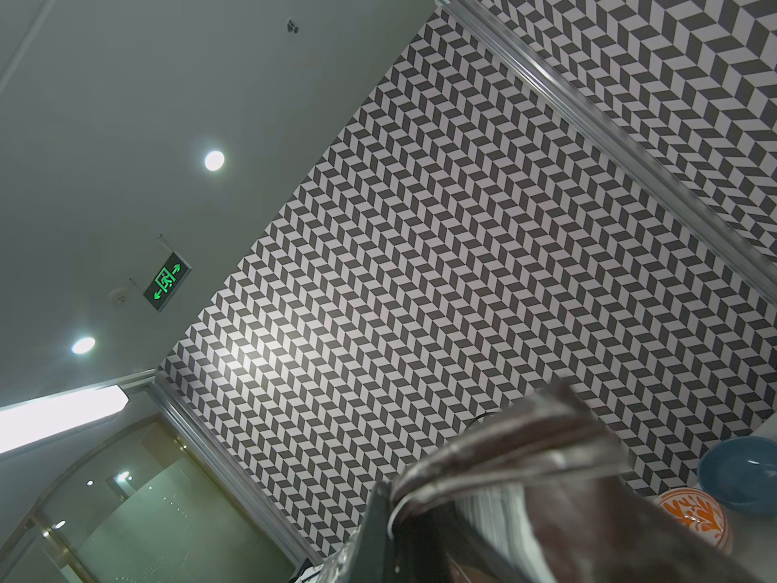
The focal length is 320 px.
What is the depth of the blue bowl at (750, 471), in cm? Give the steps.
Real size ~ 12.1 cm
Opposite edges: (744, 514), (756, 436)
Size in pixels = sqrt((756 - 744)**2 + (514 - 436)**2) = 79 px
Depth = focal length * real size / size in pixels = 320 * 12.1 / 79 = 49.0 cm
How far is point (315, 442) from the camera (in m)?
0.696
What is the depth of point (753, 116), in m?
0.391
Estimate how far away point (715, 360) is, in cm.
57.9
